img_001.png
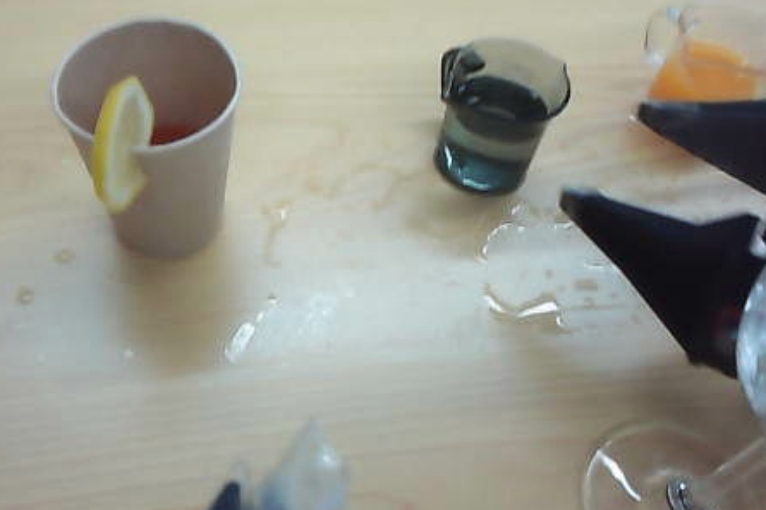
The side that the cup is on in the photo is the right.
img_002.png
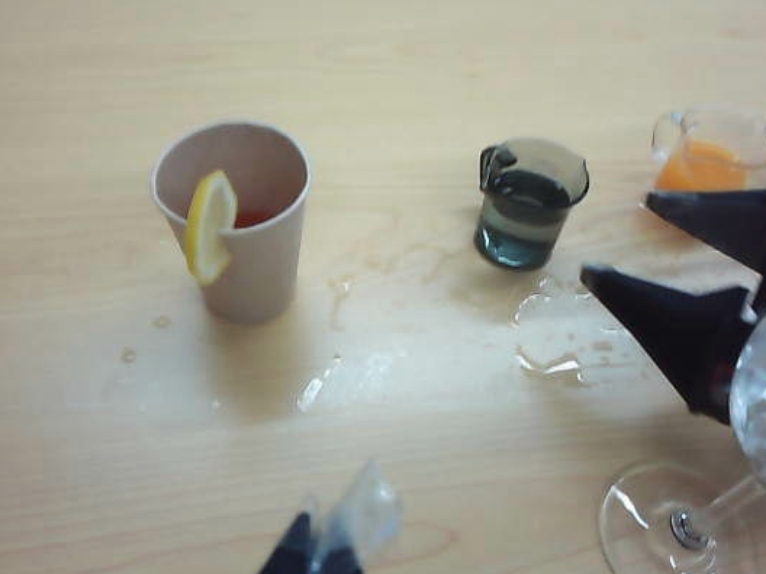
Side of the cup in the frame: right.
